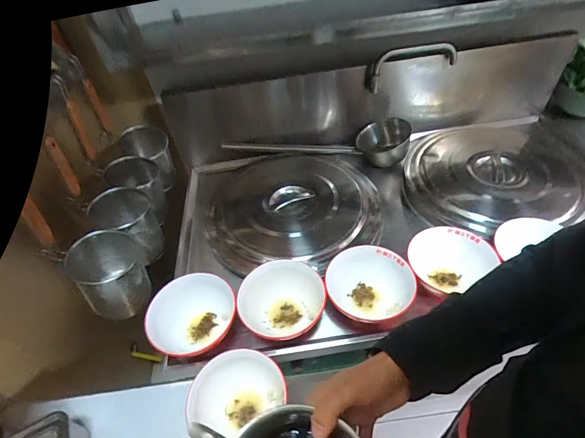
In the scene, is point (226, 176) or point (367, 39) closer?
point (367, 39)

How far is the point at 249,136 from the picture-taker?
1077mm

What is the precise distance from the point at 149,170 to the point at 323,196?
1.505 feet

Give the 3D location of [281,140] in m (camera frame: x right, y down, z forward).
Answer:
(-0.033, -0.236, 1.014)

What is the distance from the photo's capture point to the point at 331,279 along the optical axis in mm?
728

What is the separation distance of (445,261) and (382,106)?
465 mm

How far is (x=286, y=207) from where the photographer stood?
2.840ft

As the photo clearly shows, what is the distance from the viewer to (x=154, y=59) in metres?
0.898

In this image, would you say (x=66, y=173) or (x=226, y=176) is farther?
(x=226, y=176)

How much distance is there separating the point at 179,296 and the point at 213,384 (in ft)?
0.607

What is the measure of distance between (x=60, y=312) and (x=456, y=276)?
0.936 metres

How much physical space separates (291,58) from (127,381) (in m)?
0.950

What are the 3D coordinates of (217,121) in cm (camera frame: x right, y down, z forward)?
(-22.5, -29.0, 100.6)

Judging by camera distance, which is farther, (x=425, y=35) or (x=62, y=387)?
(x=62, y=387)

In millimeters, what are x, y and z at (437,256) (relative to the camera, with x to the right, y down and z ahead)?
(310, 80, 720)

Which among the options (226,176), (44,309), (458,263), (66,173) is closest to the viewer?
(66,173)

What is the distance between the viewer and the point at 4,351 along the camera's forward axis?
755 millimetres

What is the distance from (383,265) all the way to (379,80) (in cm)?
45.3

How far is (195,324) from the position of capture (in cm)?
70.3

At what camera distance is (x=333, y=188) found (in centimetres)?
90.2

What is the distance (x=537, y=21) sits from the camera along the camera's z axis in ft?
2.458

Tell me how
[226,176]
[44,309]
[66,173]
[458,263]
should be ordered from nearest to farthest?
[66,173]
[458,263]
[44,309]
[226,176]

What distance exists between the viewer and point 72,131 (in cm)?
69.8
